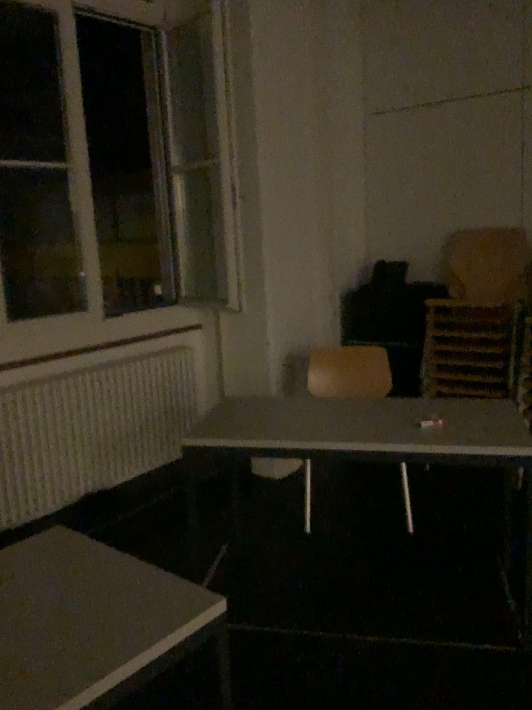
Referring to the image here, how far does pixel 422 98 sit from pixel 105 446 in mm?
2783

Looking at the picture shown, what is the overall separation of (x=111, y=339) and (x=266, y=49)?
176 centimetres

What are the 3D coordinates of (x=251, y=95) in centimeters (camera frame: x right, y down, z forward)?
(-7, -136, 342)

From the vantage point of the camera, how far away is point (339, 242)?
4289mm

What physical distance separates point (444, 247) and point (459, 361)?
2.79ft

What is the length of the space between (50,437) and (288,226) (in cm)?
179

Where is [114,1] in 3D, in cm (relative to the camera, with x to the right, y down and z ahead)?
(-78, -183, 335)

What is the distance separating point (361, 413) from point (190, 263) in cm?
153

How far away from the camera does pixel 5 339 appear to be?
9.87 feet

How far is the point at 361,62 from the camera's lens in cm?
420

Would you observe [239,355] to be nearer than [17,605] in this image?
No

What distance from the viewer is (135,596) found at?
4.43 ft

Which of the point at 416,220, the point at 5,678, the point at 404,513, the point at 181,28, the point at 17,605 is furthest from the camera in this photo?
the point at 416,220

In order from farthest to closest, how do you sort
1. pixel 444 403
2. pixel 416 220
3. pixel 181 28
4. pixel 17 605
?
pixel 416 220 → pixel 181 28 → pixel 444 403 → pixel 17 605

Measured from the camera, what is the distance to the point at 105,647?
1.19m

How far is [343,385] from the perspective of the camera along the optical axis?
3.43 m

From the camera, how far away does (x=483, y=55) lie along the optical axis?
3.75m

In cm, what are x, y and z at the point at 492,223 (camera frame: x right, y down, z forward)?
(134, -77, 389)

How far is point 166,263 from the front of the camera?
12.7 ft

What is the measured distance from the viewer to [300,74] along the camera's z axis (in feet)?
12.4

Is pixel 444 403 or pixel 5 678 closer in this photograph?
pixel 5 678

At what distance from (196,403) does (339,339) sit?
1.04 meters

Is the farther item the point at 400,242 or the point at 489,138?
the point at 400,242
